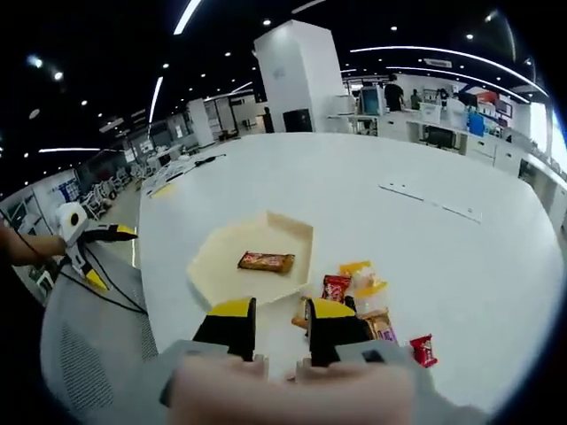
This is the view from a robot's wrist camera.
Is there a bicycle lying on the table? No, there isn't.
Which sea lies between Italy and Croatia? The Adriatic Sea lies between Italy and Croatia.
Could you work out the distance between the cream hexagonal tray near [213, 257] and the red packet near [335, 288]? 0.21 meters
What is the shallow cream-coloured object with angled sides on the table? It is a shallow tray.
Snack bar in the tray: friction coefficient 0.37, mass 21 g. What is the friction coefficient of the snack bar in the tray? The snack bar's friction coefficient is 0.37.
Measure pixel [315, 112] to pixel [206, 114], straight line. 4.72 meters
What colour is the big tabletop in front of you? White
